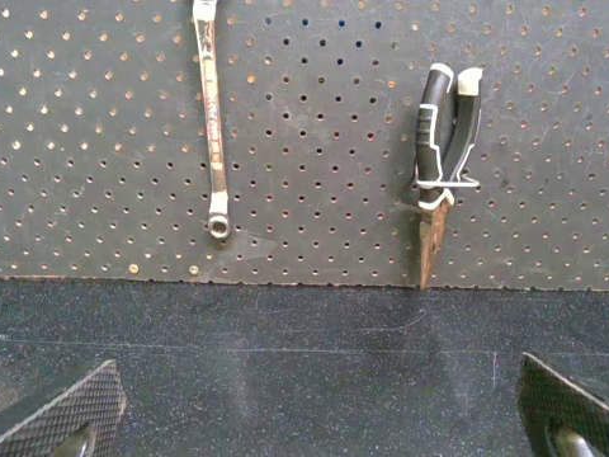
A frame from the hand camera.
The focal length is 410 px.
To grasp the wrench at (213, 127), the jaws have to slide left.
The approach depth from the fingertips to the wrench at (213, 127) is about 22.6 cm.
